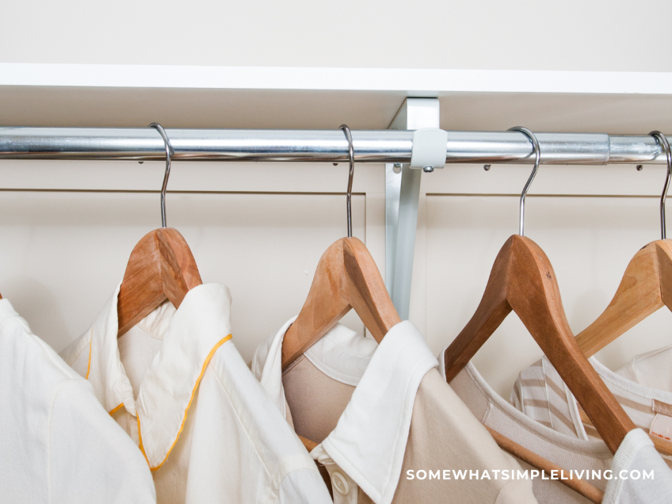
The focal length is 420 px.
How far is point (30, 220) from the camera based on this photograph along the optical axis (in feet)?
1.95

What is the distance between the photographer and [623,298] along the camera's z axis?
1.38 feet

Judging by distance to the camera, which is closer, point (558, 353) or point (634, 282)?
point (558, 353)

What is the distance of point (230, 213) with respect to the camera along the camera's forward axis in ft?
2.00

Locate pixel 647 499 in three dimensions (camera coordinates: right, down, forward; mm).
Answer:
(194, 154, 263)

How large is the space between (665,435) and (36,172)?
2.71ft

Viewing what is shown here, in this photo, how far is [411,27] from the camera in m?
0.73

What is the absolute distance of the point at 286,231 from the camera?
2.02 ft

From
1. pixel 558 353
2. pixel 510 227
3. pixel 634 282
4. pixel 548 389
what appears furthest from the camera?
pixel 510 227

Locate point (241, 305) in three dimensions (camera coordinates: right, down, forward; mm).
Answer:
(-139, 79, 621)

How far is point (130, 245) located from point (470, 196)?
50cm

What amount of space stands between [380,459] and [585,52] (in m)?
0.80

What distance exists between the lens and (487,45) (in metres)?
0.74

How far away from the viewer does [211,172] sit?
59cm

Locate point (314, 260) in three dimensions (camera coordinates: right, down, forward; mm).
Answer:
(-32, 13, 619)

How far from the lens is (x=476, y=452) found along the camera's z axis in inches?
9.9

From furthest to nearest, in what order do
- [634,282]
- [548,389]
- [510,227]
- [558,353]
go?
[510,227] > [548,389] > [634,282] > [558,353]

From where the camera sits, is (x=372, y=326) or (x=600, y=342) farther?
(x=600, y=342)

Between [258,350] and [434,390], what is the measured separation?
0.82ft

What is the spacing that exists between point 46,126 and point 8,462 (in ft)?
0.87

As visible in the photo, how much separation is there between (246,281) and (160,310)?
0.60 feet

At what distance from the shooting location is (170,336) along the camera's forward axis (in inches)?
14.2

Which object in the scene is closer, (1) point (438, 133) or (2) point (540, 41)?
(1) point (438, 133)
